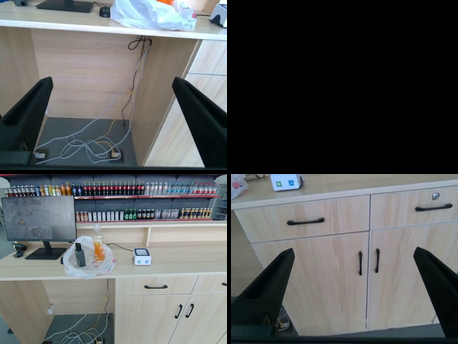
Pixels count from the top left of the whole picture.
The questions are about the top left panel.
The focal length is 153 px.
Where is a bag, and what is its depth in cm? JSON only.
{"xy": [150, 13], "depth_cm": 40.4}
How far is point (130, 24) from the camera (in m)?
0.468
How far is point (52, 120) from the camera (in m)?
1.271
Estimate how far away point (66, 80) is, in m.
1.095
